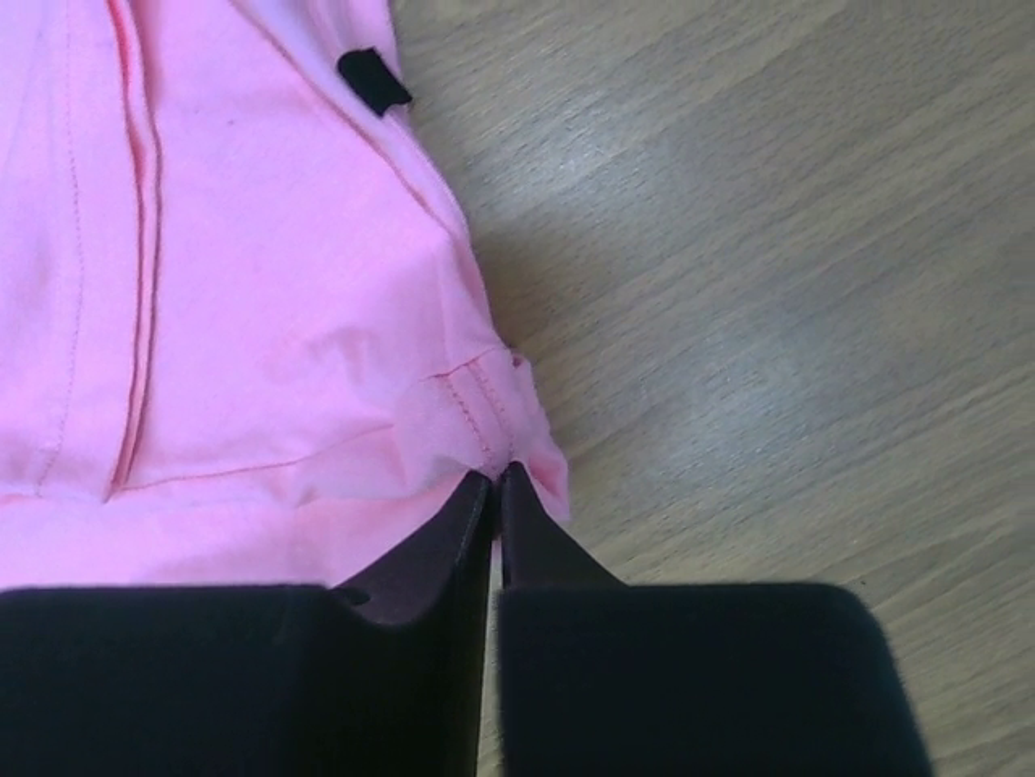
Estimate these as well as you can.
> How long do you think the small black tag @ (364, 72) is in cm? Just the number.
1.7
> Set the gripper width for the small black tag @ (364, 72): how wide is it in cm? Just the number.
1.1
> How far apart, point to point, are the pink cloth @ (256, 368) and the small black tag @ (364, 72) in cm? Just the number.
8.7
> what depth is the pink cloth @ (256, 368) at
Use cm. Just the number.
18.3
